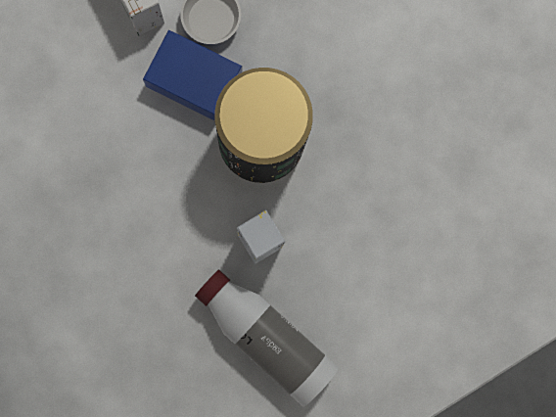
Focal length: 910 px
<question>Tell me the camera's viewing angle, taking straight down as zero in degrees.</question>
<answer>7°.</answer>
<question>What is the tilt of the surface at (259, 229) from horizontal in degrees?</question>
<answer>0°.</answer>
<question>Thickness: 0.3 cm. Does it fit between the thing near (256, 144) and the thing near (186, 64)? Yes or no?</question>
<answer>Yes.</answer>
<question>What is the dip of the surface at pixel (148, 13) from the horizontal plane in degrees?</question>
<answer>89°.</answer>
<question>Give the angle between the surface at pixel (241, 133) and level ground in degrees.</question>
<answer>0°.</answer>
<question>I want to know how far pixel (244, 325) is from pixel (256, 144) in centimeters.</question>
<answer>15.1 cm.</answer>
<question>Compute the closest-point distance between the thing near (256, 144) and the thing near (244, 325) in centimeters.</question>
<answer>8.0 cm.</answer>
